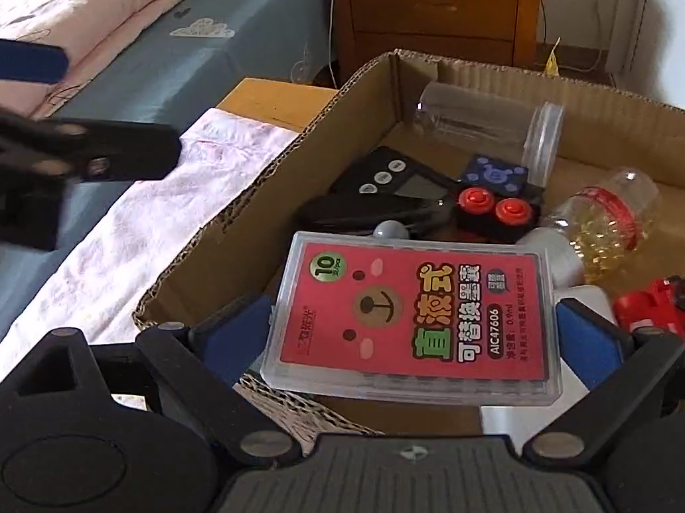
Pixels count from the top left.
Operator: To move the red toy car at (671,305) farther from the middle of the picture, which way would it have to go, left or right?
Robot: right
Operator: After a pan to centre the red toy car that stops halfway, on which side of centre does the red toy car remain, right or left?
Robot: right
